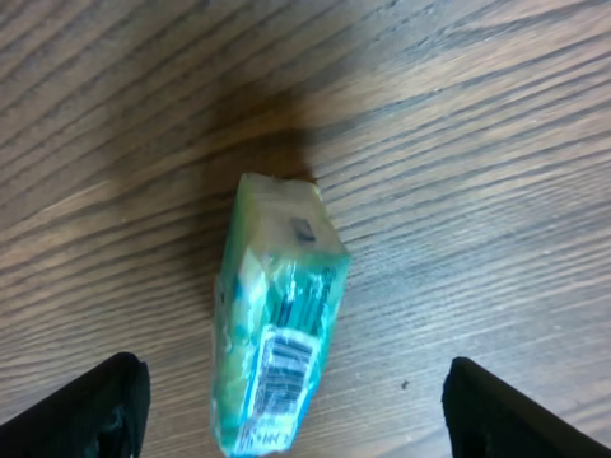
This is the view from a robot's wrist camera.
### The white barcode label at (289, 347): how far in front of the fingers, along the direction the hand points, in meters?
0.010 m.

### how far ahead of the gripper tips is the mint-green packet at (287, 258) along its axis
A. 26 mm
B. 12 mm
B

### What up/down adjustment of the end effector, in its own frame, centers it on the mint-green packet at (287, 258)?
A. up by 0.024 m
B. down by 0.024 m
A

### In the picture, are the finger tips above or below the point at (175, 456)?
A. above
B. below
A

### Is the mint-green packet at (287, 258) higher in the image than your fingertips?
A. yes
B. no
A

